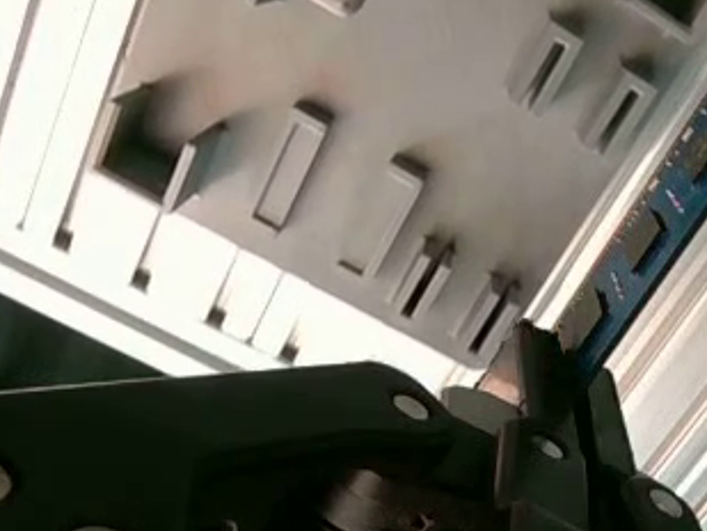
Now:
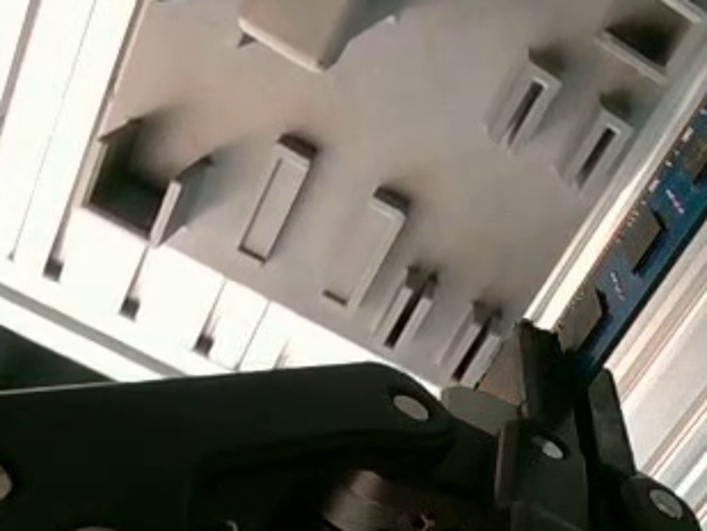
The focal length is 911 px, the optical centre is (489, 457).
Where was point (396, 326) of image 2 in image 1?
[413, 296]
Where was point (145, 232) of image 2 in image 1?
[158, 197]
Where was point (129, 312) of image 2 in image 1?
[140, 284]
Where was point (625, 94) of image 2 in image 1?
[649, 56]
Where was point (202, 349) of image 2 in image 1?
[214, 321]
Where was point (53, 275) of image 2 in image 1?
[63, 246]
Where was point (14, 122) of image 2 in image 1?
[24, 87]
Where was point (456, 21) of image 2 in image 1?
out of view
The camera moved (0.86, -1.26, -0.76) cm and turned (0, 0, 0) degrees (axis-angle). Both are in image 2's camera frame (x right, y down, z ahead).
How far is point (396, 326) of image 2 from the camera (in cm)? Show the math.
Same point in image 1: (413, 296)
Lens distortion: small
Corrected for the turn = (413, 296) rotated by (0, 0, 0) degrees = (413, 296)
Disparity in y = 296 - 326 = -30 px
Pixels from centre = 296 - 457 = -161 px
Depth = (focal length · move down - pixels from centre · move ahead) / disparity = (911 · (-1.26) - (-161) · (-0.76)) / (-30) = (-1147.86 - 122.36) / (-30) = -1270.22 / (-30) = 42.3 cm
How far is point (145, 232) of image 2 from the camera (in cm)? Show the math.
Same point in image 1: (158, 197)
Lens distortion: small
Corrected for the turn = (158, 197) rotated by (0, 0, 0) degrees = (158, 197)
Disparity in y = 197 - 232 = -35 px
Pixels from centre = 197 - 457 = -260 px
Depth = (focal length · move down - pixels from centre · move ahead) / disparity = (911 · (-1.26) - (-260) · (-0.76)) / (-35) = (-1147.86 - 197.6) / (-35) = -1345.46 / (-35) = 38.4 cm
